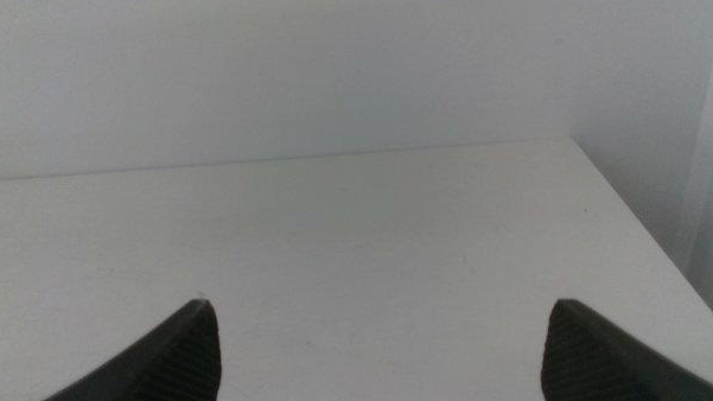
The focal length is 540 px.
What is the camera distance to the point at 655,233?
0.69 meters

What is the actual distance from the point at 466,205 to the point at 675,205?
332 mm

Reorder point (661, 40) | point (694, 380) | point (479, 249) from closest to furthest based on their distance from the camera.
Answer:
point (694, 380)
point (479, 249)
point (661, 40)

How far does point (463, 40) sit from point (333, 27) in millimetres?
141

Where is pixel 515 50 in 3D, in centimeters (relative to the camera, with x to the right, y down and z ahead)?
(17.3, -16.4, 58.7)

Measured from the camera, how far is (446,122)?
24.82 inches

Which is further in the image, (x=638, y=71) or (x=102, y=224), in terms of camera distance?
(x=638, y=71)

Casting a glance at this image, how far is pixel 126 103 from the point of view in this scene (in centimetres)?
63.5

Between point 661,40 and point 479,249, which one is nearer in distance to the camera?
point 479,249

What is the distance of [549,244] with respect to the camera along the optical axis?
0.45m

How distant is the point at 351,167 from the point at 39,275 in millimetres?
316

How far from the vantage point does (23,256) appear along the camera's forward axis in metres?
0.48

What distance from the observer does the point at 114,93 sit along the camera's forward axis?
0.63 m

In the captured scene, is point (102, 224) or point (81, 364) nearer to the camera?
point (81, 364)

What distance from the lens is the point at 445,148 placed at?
2.071ft

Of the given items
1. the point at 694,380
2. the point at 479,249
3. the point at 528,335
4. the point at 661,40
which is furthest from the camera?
the point at 661,40

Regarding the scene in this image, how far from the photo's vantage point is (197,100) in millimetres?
630

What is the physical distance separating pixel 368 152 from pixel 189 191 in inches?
8.42

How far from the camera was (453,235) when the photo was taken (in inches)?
18.49

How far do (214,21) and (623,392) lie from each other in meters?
0.58

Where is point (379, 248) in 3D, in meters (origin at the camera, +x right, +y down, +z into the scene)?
(0.019, 0.041, 0.462)

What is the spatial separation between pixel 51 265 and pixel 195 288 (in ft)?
0.48

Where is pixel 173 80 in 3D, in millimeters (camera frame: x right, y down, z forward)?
(-210, -139, 618)
